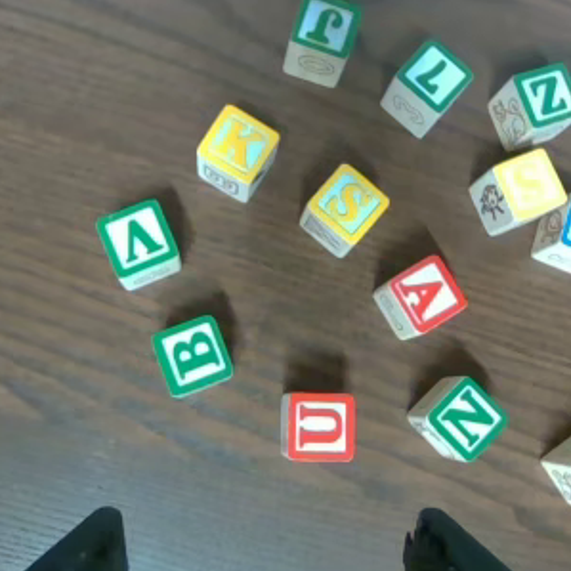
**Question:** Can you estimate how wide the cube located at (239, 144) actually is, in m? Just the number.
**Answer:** 0.034

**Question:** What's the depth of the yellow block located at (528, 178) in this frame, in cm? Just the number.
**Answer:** 30.4

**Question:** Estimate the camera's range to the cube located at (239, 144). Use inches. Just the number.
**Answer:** 11.6

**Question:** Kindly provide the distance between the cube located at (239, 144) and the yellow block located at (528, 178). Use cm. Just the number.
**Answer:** 14.2

